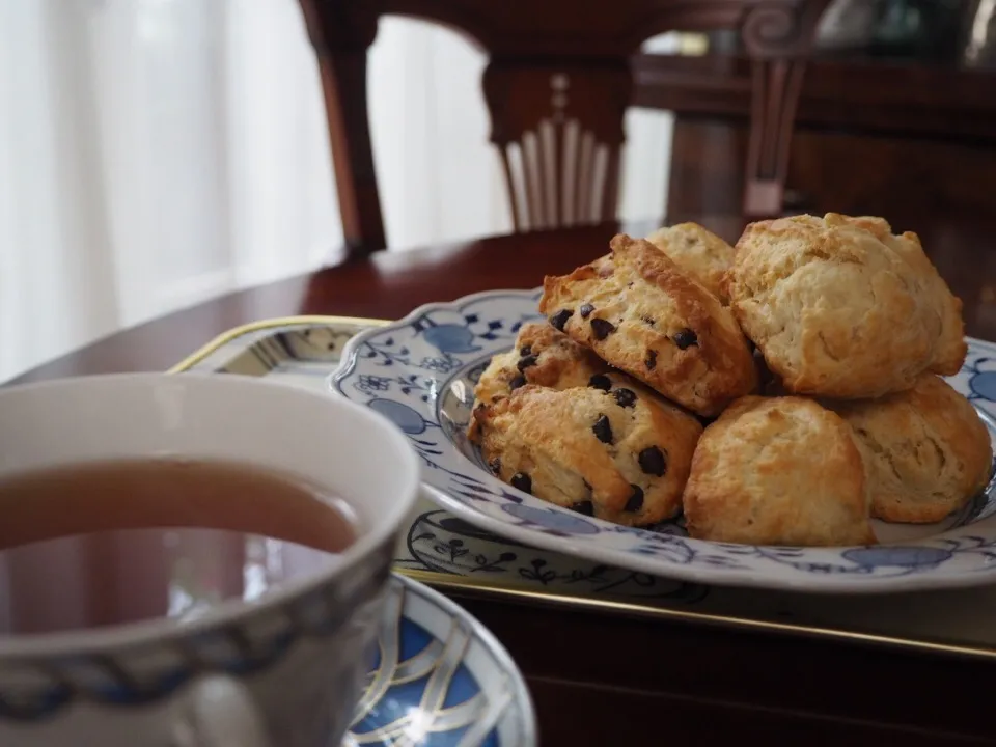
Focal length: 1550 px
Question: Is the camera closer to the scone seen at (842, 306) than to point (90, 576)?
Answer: No

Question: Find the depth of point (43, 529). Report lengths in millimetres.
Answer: 319 millimetres

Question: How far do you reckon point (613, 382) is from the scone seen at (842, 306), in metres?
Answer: 0.066 metres

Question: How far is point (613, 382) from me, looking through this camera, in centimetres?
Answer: 43.5 centimetres

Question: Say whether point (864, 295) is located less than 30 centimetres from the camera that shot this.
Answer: No

